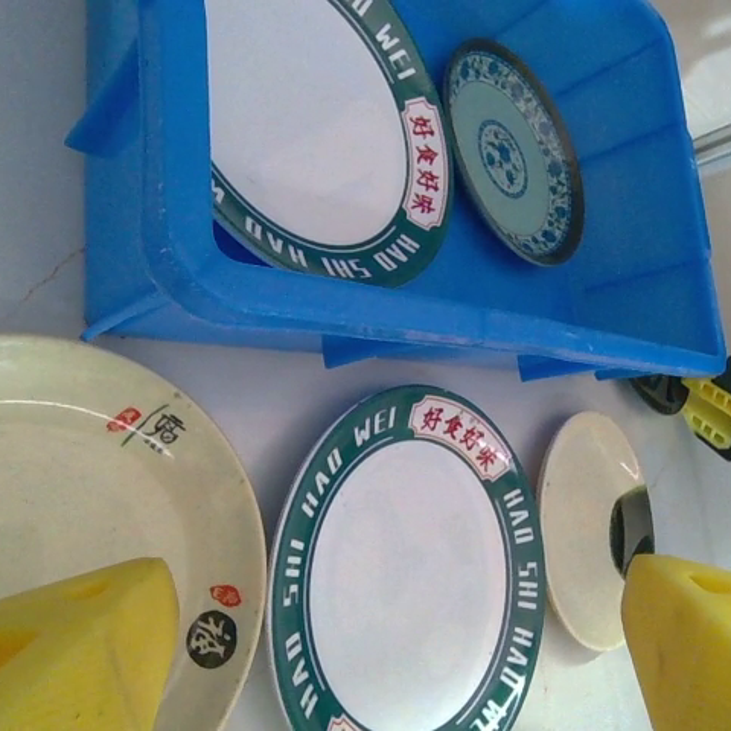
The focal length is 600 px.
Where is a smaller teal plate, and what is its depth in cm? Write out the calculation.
Position in the image: (515, 153)
Endpoints: (472, 42), (556, 262)
Span in pixels = sqrt((556 - 472)^2 + (262 - 42)^2) = 235 px
Real span: about 14.8 cm
Depth = focal length * real span / span in pixels = 600 * 14.8 / 235 = 37.8 cm
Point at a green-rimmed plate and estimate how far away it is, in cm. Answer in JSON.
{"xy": [407, 600], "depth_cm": 27.7}
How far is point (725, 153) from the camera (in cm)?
74.2
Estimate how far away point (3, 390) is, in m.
0.17
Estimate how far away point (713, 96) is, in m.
0.67
